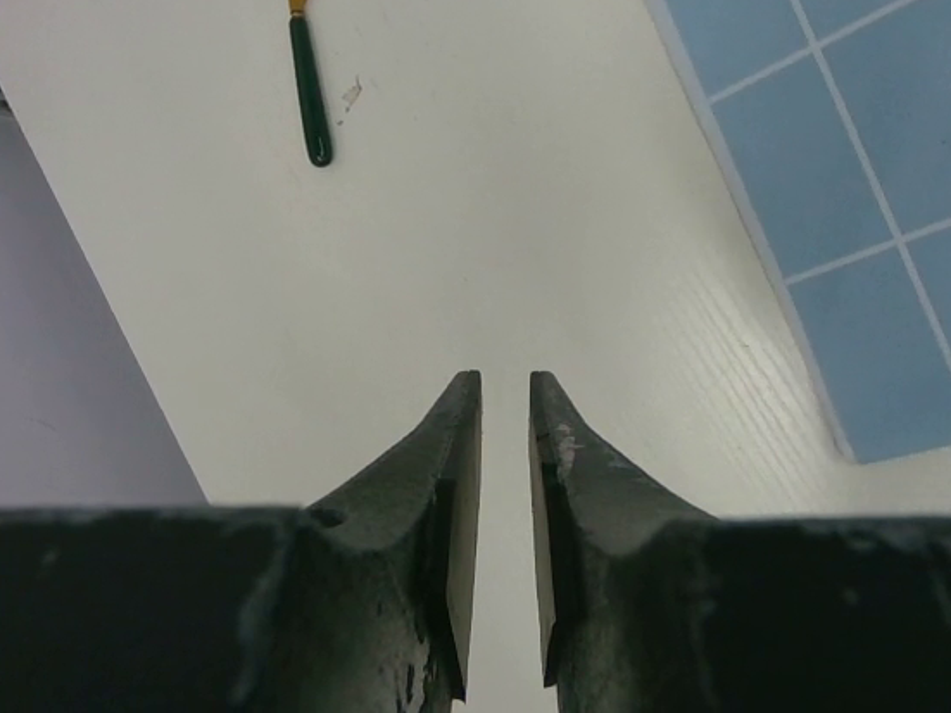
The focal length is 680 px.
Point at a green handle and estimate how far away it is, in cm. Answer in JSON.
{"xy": [316, 126], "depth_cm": 37.0}
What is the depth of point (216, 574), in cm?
3.2
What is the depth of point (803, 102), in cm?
26.5
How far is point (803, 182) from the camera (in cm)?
26.9
